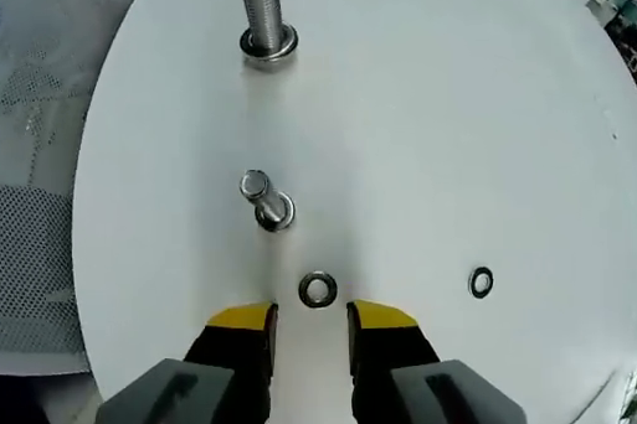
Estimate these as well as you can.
I need the width of the small metal washer at pixel (318, 275).
A: 0.009 m B: 0.020 m
Answer: B: 0.020 m
What is the depth value of the small metal washer at pixel (318, 275)?
A: 0.341 m B: 0.128 m C: 0.556 m D: 0.209 m
Answer: B: 0.128 m
